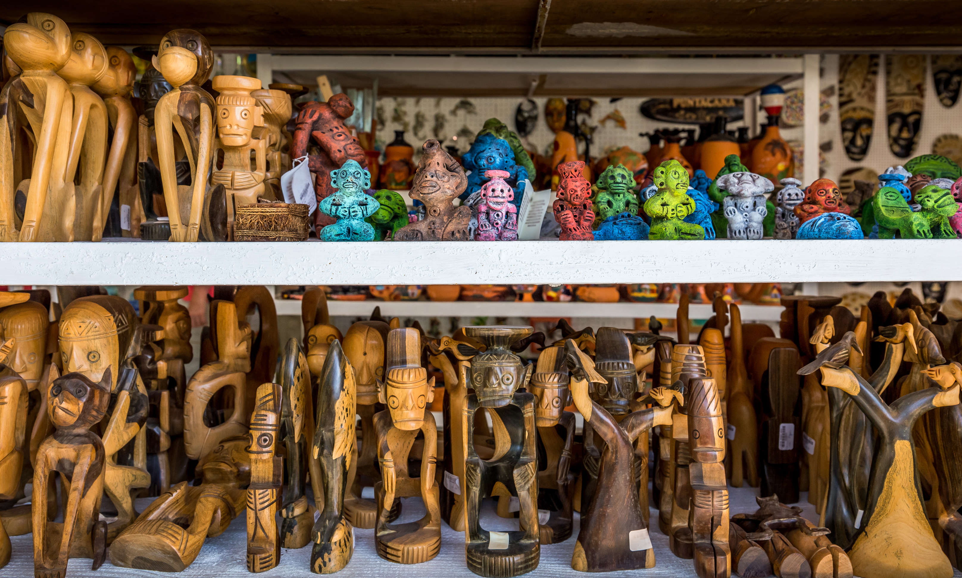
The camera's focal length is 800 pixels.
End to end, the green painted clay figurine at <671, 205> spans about 8.5 cm.
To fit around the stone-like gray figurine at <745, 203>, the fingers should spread 4.6 cm.
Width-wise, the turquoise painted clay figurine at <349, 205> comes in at 6.6 cm.
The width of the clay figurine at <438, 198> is 6.7 cm.
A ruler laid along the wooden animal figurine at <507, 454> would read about 26.1 cm.
